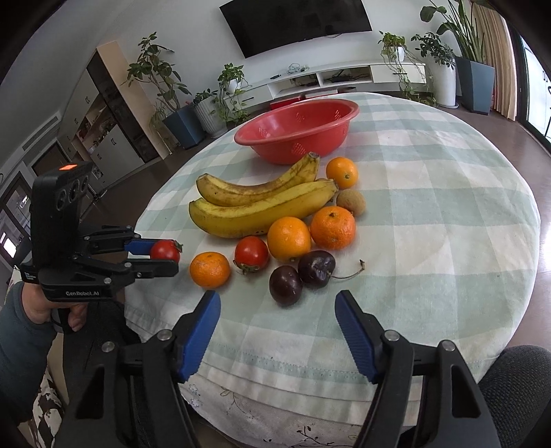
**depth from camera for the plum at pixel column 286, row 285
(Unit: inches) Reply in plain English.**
The distance from the camera to the plum at pixel column 286, row 285 is 5.9 inches.

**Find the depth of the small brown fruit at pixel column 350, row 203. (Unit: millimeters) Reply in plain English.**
The estimated depth of the small brown fruit at pixel column 350, row 203 from the camera is 182 millimeters.

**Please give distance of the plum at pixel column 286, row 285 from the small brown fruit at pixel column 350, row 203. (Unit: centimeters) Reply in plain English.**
The Euclidean distance from the plum at pixel column 286, row 285 to the small brown fruit at pixel column 350, row 203 measures 9.5 centimeters.

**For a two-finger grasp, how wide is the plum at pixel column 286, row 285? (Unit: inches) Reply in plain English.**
To grasp the plum at pixel column 286, row 285, the gripper must open about 1.0 inches.

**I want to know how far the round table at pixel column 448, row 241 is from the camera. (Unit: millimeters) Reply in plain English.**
From where the picture was taken, the round table at pixel column 448, row 241 is about 139 millimeters away.

